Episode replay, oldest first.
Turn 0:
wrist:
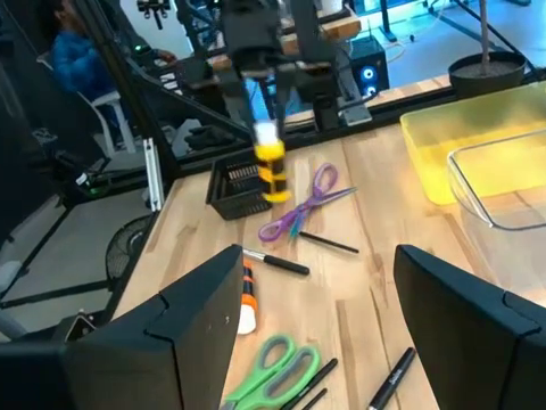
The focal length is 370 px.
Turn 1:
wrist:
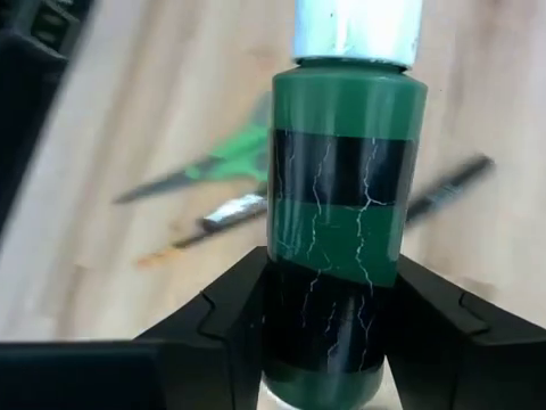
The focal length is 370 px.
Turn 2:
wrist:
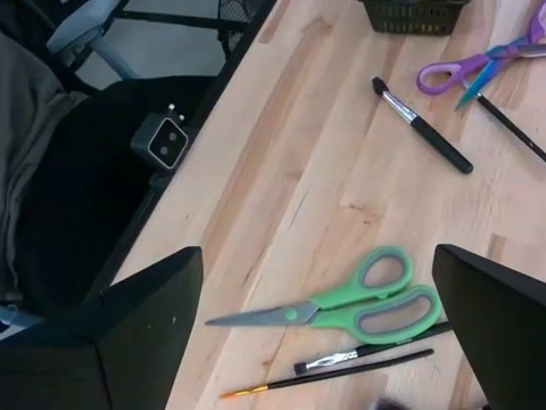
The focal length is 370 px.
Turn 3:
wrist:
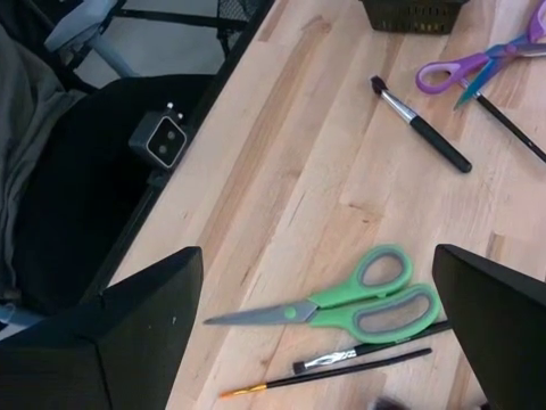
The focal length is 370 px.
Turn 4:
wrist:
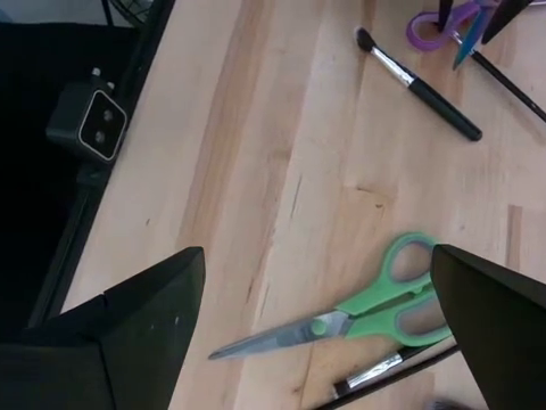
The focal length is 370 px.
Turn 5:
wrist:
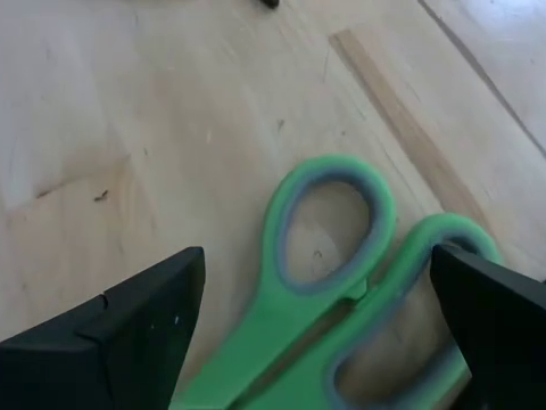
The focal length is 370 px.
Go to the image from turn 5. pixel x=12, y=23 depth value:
15.4 cm
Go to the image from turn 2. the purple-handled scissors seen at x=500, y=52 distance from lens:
35.3 cm
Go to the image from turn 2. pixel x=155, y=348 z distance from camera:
8.0 cm
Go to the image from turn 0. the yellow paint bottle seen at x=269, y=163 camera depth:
44.6 cm
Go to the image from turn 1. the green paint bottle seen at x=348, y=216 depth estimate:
7.4 cm
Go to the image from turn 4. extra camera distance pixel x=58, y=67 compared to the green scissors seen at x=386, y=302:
24.0 cm
